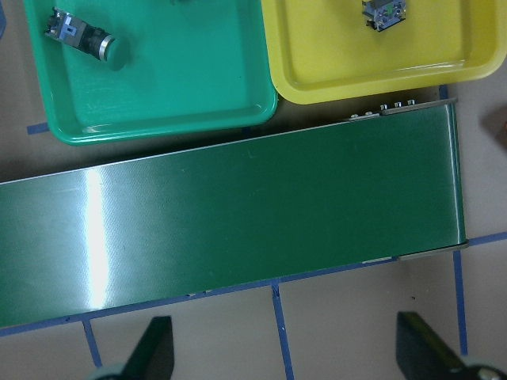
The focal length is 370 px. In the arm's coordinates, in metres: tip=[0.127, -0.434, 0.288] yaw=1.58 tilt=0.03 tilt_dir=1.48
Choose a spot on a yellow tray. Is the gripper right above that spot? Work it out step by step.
Yellow tray: at (326, 57)
Where the gripper would land: (259, 220)
Gap right in the picture ≈ 0.084 m
Gap up in the picture ≈ 0.177 m
Picture right, in the arm's axes = (cos(yaw), sin(yaw)) = (cos(1.58), sin(1.58)) = (-0.009, 1.000)
Picture up, in the arm's axes = (-sin(yaw), cos(yaw)) = (-1.000, -0.009)
Move = gap right · picture right + gap up · picture up = 0.084 · (-0.009, 1.000) + 0.177 · (-1.000, -0.009) = (-0.178, 0.082) m
New position = tip + move = (0.127, -0.434) + (-0.178, 0.082) = (-0.051, -0.352) m
Length of the move = √((-0.178)² + 0.082²) = 0.196 m
Lined up (within 0.02 m)? 0.196 ≥ 0.02, so no
